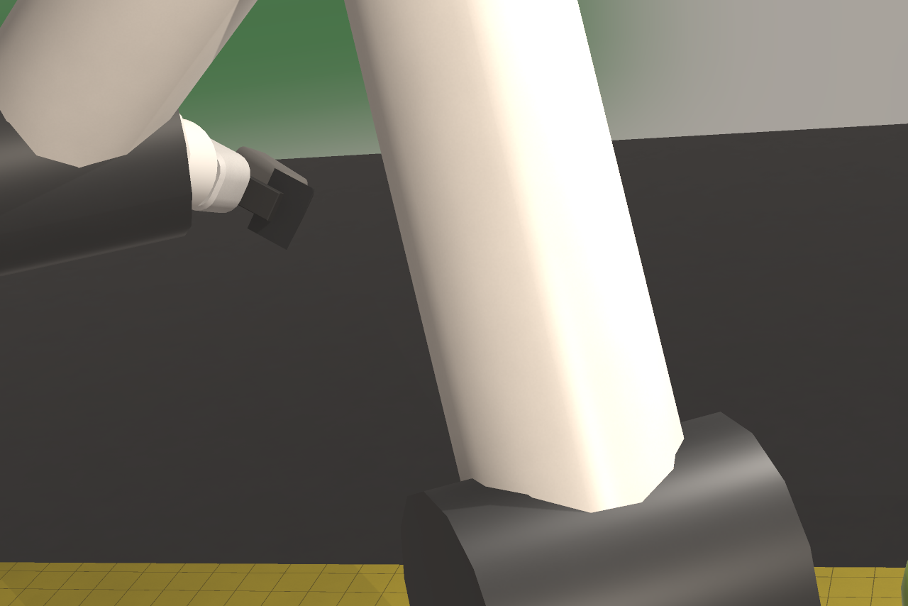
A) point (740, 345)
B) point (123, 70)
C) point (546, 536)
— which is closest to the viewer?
point (546, 536)

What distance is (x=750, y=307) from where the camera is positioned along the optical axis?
4.121 meters

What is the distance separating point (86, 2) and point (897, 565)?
2393mm

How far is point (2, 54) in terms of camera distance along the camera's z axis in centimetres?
80.6

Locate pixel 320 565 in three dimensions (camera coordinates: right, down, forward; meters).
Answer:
(-0.081, 0.159, 1.178)

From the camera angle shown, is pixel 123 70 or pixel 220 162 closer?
pixel 123 70

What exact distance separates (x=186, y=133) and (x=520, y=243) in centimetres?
35.1

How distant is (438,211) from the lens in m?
0.658

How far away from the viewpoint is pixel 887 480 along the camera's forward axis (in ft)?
10.628

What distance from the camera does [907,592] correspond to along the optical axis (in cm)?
96.2

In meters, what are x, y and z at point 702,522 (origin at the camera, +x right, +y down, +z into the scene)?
(0.083, 0.073, 0.649)

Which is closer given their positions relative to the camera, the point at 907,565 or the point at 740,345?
the point at 907,565

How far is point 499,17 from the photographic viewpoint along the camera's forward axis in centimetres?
65.1

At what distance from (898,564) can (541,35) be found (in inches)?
96.01

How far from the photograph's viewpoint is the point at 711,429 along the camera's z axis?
684 millimetres

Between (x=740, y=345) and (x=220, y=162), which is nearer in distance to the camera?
(x=220, y=162)

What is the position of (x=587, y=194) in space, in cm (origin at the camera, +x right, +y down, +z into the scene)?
(4.5, -3.7, 65.8)

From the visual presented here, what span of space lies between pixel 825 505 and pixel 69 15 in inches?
100.93

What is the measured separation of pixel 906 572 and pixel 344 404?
9.684ft

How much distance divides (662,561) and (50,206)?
12.85 inches

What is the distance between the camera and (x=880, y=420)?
11.409 ft

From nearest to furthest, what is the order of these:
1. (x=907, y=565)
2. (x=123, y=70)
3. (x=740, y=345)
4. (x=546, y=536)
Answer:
(x=546, y=536) < (x=123, y=70) < (x=907, y=565) < (x=740, y=345)

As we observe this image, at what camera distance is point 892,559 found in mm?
2975
